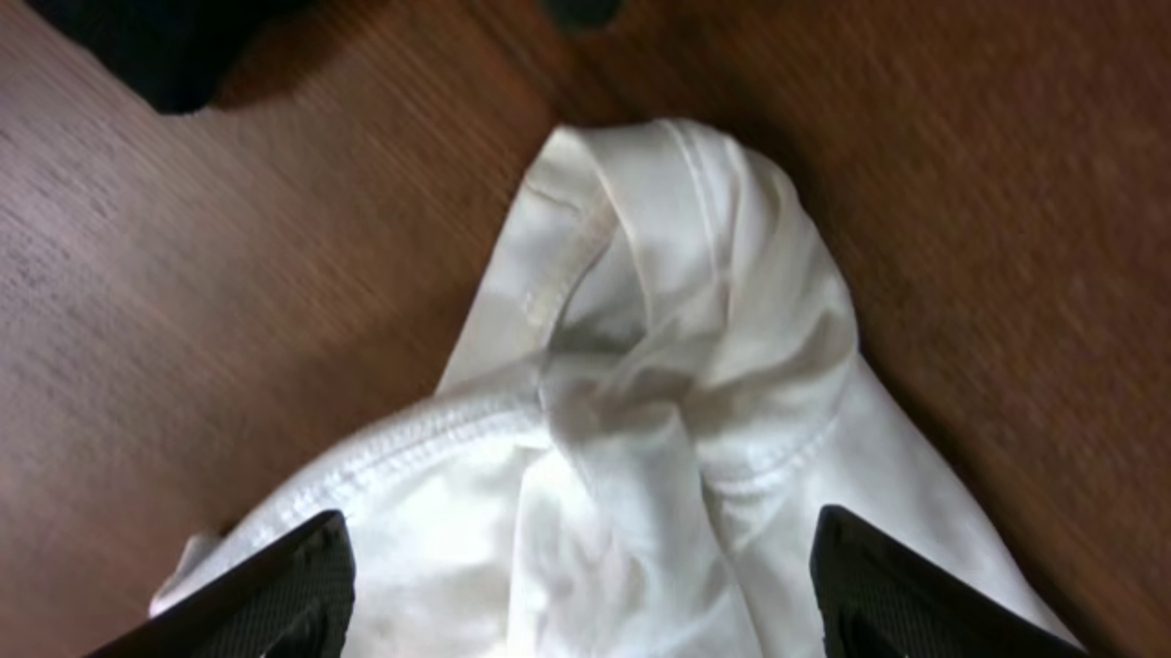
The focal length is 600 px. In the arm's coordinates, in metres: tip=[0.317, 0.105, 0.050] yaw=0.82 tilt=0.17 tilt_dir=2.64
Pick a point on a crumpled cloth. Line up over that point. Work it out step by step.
Crumpled cloth: pixel (677, 366)
Spot straight below the gripper: (591, 429)
Offset right in the picture ~ 0.019 m
Offset up in the picture ~ 0.010 m
Picture right, in the arm's axes = (cos(yaw), sin(yaw)) = (cos(0.82), sin(0.82)) = (0.682, 0.731)
Picture up, in the arm's axes = (-sin(yaw), cos(yaw)) = (-0.731, 0.682)
Move = offset right * picture right + offset up * picture up = 0.019 * (0.682, 0.731) + 0.010 * (-0.731, 0.682) = (0.006, 0.021) m
Target = tip + move = (0.317, 0.105) + (0.006, 0.021) = (0.323, 0.126) m
Length of the move = sqrt(0.006**2 + 0.021**2) = 0.022 m
Lined up before moving (within 0.02 m)? 0.022 >= 0.02, so no
